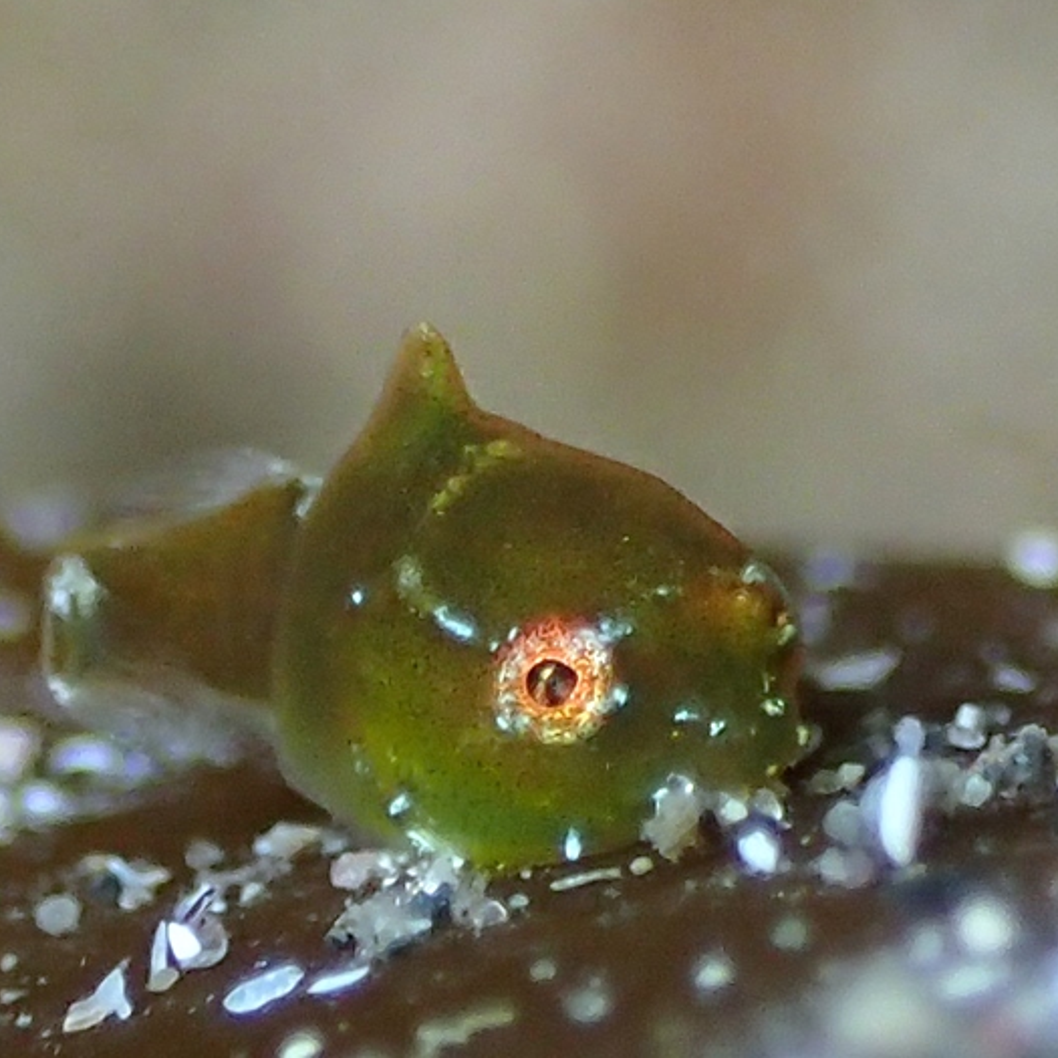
The tiny green fish: how wide? Measure in cm.
0.8 cm
Estimate the distance that separates the tiny green fish at pixel (442, 633) and the white sparkly fleck at pixel (899, 797). Measure in cm.
0.7 cm
